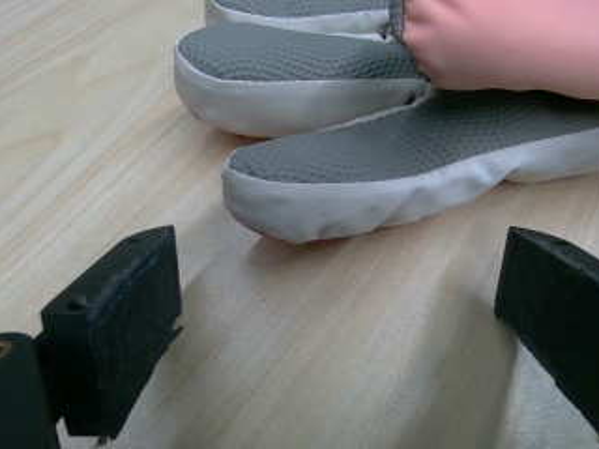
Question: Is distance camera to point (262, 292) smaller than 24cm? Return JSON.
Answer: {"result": true}

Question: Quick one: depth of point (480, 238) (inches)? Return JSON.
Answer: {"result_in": 4.4}

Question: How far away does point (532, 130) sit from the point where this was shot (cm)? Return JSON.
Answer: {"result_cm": 10.2}

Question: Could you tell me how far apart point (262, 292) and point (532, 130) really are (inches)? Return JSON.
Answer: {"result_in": 3.2}

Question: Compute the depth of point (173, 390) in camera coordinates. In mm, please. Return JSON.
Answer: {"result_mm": 94}

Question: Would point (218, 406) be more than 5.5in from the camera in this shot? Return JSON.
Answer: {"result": false}

